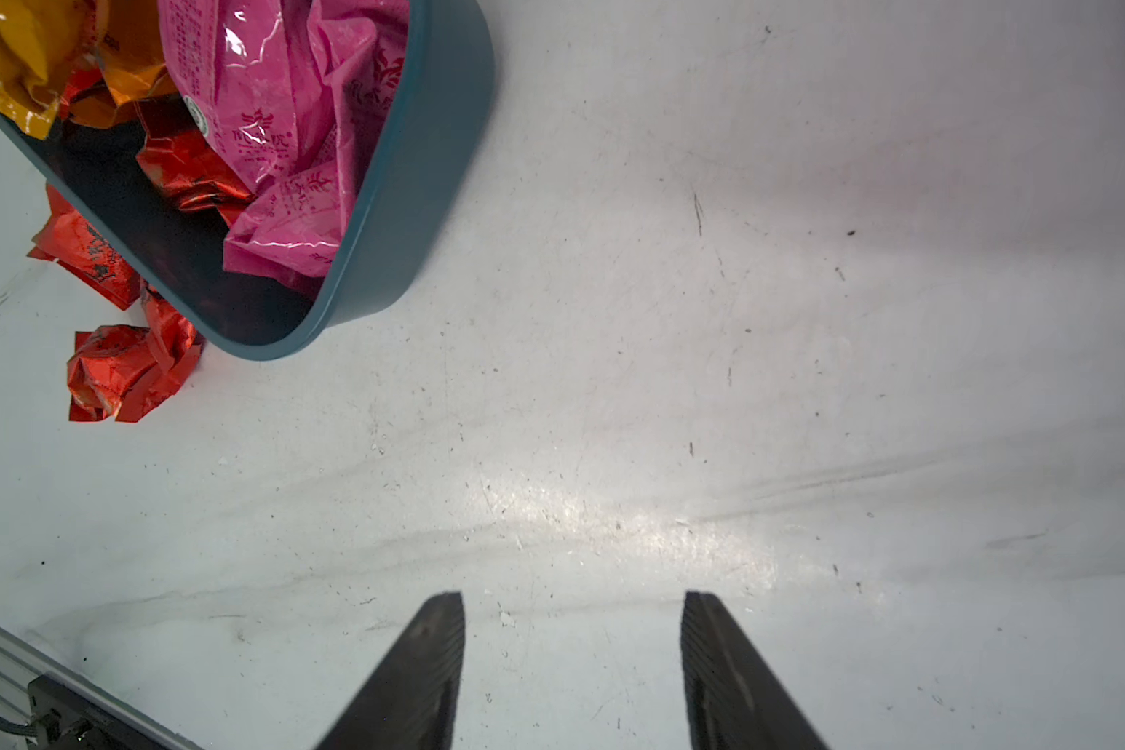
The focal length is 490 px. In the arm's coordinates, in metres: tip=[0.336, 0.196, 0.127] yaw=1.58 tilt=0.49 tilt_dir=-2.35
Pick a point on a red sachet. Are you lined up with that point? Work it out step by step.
Red sachet: at (69, 244)
Going straight down, the gripper lands at: (675, 445)
Error right in the picture ~ -0.314 m
Error up in the picture ~ 0.078 m
Picture right, in the arm's axes = (cos(yaw), sin(yaw)) = (cos(1.58), sin(1.58)) = (-0.009, 1.000)
Picture up, in the arm's axes = (-sin(yaw), cos(yaw)) = (-1.000, -0.009)
Move = error right * picture right + error up * picture up = -0.314 * (-0.009, 1.000) + 0.078 * (-1.000, -0.009) = (-0.075, -0.315) m
New position = tip + move = (0.336, 0.196) + (-0.075, -0.315) = (0.261, -0.119) m
Length of the move = sqrt((-0.075)**2 + (-0.315)**2) = 0.324 m
Lined up (within 0.02 m)? 0.324 >= 0.02, so no
